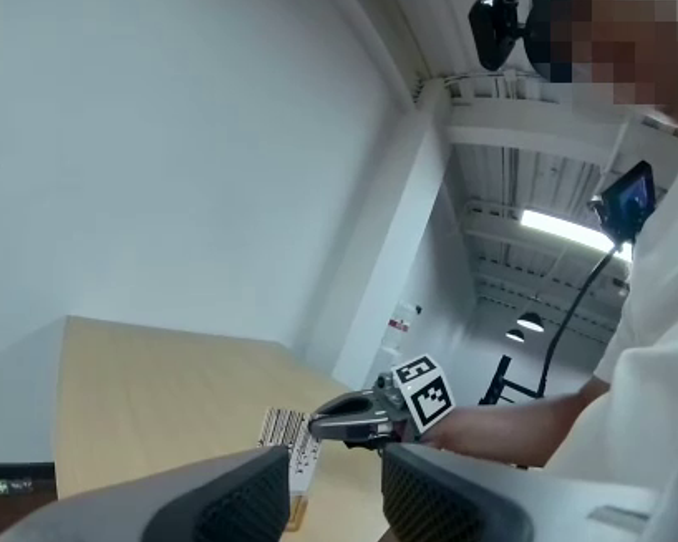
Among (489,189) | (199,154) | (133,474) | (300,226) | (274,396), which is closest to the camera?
(133,474)

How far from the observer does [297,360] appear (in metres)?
1.135

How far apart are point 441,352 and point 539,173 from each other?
298.5 cm

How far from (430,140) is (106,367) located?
1.898 meters

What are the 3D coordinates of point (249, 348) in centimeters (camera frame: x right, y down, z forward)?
(-39.1, 33.4, 101.0)

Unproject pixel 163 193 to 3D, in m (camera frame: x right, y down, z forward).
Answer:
(-0.587, -0.285, 0.740)

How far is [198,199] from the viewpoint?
0.834m

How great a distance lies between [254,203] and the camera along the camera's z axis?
1.006 m

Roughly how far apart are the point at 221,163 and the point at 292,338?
0.940 m

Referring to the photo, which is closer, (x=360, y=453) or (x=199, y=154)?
(x=360, y=453)

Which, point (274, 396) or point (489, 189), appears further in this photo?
point (489, 189)

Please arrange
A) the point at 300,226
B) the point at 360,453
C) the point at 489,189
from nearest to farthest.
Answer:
the point at 360,453 < the point at 300,226 < the point at 489,189

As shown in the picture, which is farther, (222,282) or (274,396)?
(222,282)

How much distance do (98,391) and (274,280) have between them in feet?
2.846

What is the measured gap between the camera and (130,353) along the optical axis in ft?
1.761

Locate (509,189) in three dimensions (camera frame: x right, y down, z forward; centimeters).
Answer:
(165.9, -83.9, 221.3)

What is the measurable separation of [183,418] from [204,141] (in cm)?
88.3

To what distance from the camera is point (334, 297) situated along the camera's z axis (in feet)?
4.808

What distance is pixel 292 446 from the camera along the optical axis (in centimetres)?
27.6

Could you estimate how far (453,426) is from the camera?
0.310 meters

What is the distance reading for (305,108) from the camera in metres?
1.068

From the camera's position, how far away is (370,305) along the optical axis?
1469 millimetres

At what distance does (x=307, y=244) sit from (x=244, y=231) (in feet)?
1.171
